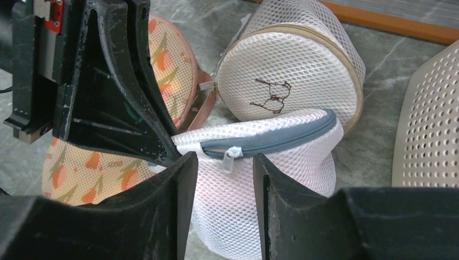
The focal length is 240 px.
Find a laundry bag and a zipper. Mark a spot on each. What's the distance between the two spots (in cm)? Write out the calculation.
Laundry bag: at (292, 67), depth ≈ 22.4 cm
Zipper: at (276, 141), depth ≈ 15.8 cm
Offset across the image ≈ 7.2 cm
Depth offset = 22.4 − 15.8 = 6.6 cm
Straight-line distance = √(offset across the image² + depth offset²) = √(7.2² + 6.6²) = 9.8 cm
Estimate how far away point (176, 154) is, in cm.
17.9
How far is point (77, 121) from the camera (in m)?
0.15
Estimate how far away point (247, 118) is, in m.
0.29
